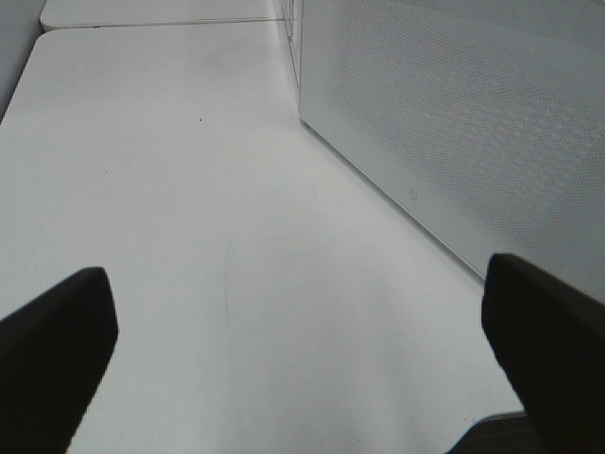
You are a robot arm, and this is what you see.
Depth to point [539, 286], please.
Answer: It's 10.0 centimetres away.
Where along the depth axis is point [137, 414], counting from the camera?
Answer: Around 33.1 centimetres.
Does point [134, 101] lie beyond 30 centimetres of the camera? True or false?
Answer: true
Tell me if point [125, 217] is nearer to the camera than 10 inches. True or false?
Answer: false
